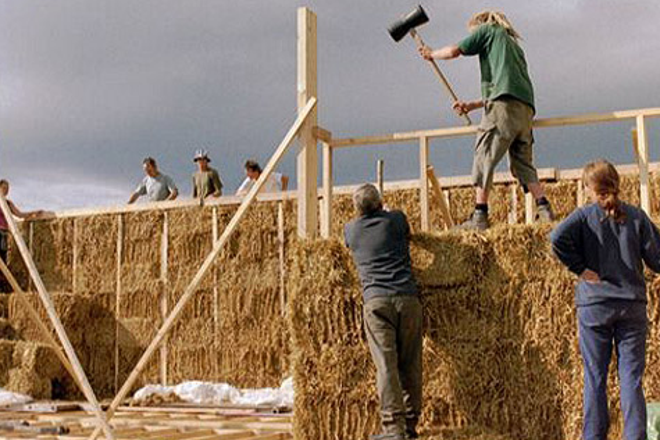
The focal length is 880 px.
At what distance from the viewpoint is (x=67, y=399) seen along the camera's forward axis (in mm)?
11047

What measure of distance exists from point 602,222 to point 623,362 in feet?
2.46

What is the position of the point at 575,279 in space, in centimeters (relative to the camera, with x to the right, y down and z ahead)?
(154, 37, 552)

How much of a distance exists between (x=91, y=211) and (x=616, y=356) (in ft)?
28.7

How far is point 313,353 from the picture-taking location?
6007 millimetres

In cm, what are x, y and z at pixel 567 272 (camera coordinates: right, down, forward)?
(150, 33, 554)

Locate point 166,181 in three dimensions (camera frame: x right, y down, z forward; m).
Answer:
(-2.34, -0.56, 12.63)

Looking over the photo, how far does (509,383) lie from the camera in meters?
5.61

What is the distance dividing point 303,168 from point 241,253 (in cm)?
468

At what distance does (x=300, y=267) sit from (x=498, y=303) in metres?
1.37

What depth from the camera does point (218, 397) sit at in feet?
32.7

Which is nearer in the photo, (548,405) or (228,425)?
(548,405)

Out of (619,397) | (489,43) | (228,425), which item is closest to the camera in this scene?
(619,397)

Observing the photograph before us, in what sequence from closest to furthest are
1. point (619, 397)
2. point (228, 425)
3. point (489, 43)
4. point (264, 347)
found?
point (619, 397), point (489, 43), point (228, 425), point (264, 347)

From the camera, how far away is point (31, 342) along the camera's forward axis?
11.1 meters

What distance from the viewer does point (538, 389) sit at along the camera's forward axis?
5.55m

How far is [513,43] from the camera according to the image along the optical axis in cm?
635

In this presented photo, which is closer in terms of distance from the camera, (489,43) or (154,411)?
(489,43)

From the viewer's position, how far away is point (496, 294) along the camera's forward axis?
5682 millimetres

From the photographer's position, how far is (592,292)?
15.4ft

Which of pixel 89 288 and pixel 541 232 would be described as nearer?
pixel 541 232

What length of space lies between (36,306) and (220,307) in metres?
2.51

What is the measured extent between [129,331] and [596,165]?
27.5 ft
